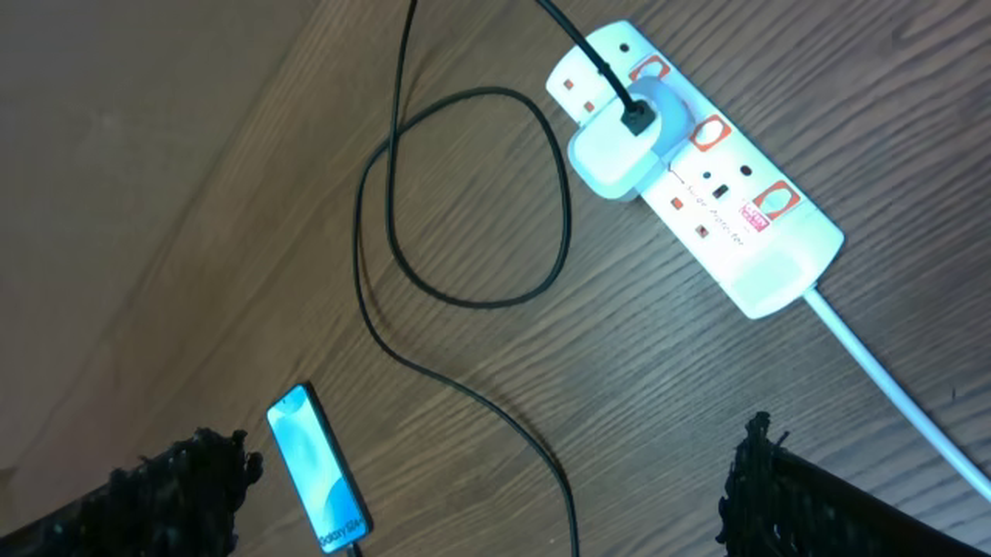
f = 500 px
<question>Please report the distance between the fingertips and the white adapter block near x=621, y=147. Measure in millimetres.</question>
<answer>230 mm</answer>
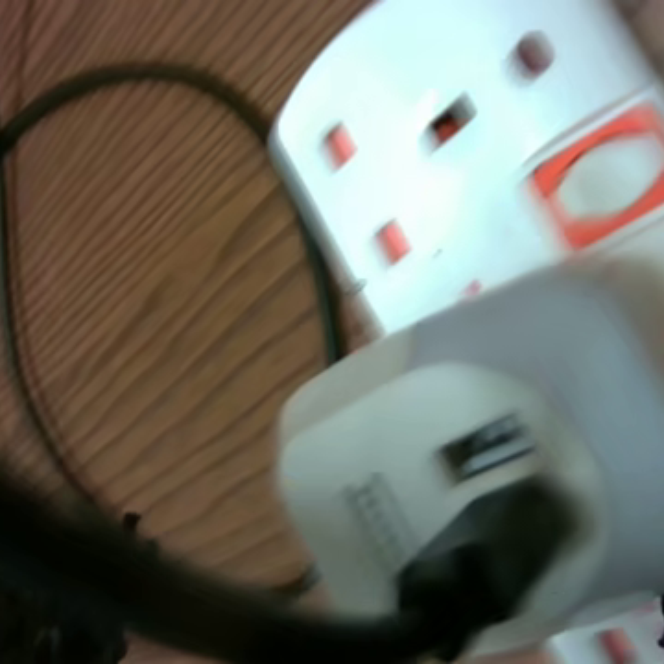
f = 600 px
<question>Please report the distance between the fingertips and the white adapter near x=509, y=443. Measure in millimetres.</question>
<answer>32 mm</answer>
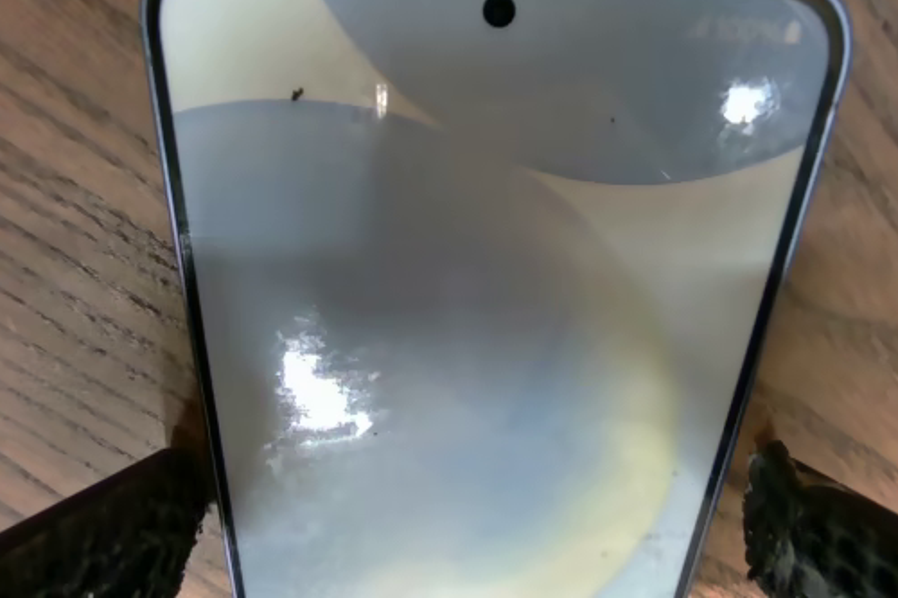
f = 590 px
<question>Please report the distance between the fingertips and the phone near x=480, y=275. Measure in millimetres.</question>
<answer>41 mm</answer>
